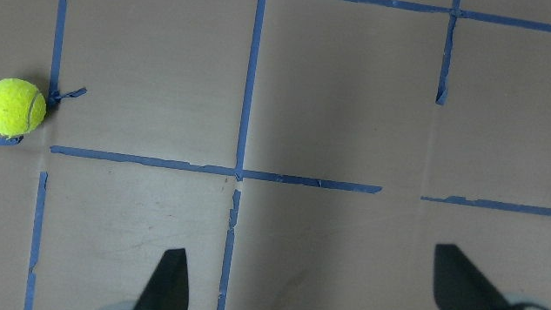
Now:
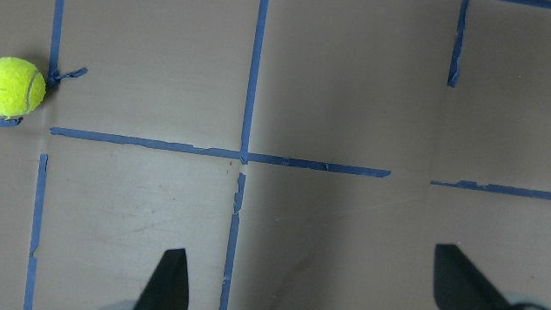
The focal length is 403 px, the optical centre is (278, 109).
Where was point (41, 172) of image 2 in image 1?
[41, 190]
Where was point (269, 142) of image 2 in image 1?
[263, 159]
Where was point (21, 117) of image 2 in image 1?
[22, 137]
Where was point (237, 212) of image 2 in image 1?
[232, 227]
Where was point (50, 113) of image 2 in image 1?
[50, 132]
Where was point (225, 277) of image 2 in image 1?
[221, 292]
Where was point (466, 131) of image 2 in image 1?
[454, 148]
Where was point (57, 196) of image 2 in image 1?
[56, 213]
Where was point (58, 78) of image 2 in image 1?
[58, 98]
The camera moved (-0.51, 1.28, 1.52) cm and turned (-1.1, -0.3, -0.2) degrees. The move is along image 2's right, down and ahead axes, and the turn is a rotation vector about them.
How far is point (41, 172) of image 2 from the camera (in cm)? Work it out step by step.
Same point in image 1: (41, 190)
Lens distortion: small
Corrected for the turn = (41, 190) rotated by (1.1, 0.3, 0.2) degrees = (44, 181)
Parallax in y = 181 − 172 = 9 px, too small to triangulate
Estimated depth ≈ 49.2 cm
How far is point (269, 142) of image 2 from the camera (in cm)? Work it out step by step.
Same point in image 1: (263, 159)
Lens distortion: small
Corrected for the turn = (263, 159) rotated by (1.1, 0.3, 0.2) degrees = (265, 151)
Parallax in y = 151 − 142 = 9 px, too small to triangulate
Estimated depth ≈ 49.9 cm
